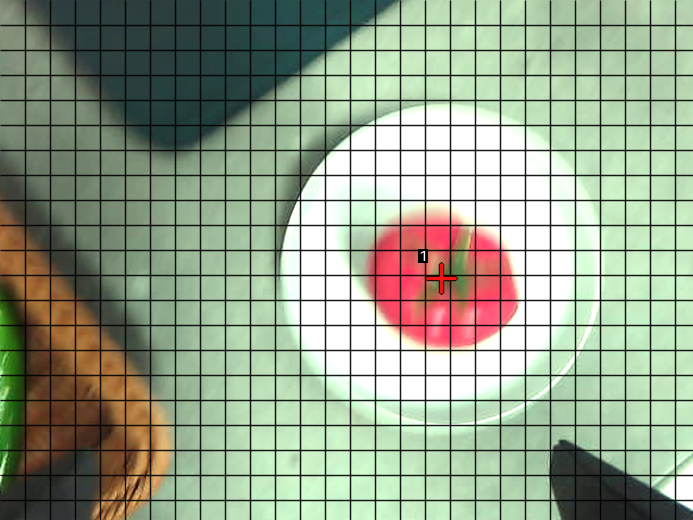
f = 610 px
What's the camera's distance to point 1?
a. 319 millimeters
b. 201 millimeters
a
